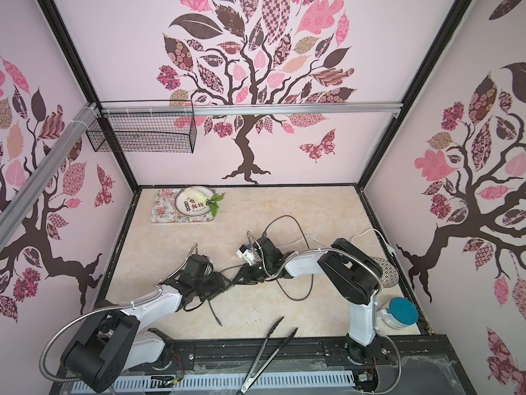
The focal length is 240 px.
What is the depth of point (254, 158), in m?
1.170
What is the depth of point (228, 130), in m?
1.047
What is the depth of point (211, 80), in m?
0.879
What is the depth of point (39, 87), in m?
0.675
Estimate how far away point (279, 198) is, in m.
1.188
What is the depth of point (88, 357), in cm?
41.7
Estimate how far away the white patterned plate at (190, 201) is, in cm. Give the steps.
Edges: (174, 201), (207, 201)
True size ≈ 16.1 cm
Size in pixels = 207 − 174 = 33 px
Depth = focal length × true size / size in pixels = 240 × 16.1 / 33 = 117.1 cm
